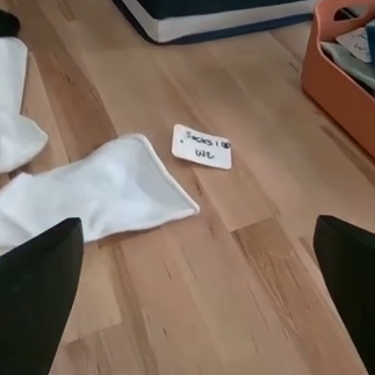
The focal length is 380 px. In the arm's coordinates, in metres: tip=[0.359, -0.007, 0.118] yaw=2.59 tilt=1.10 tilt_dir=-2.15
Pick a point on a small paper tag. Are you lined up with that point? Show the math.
Small paper tag: at (203, 145)
Where the gripper would land if lowered straight down: (177, 359)
Error right in the image ~ 0.023 m
Error up in the image ~ 0.162 m
Image right, in the arm's axes = (cos(yaw), sin(yaw)) = (cos(2.59), sin(2.59)) = (-0.852, 0.524)
Image up, in the arm's axes = (-sin(yaw), cos(yaw)) = (-0.524, -0.852)
Move = error right * image right + error up * image up = 0.023 * (-0.852, 0.524) + 0.162 * (-0.524, -0.852) = (-0.104, -0.126) m
Target = tip + move = (0.359, -0.007) + (-0.104, -0.126) = (0.255, -0.133) m
Distance to move = sqrt((-0.104)**2 + (-0.126)**2) = 0.163 m
Lined up (within 0.02 m)? 0.163 >= 0.02, so no
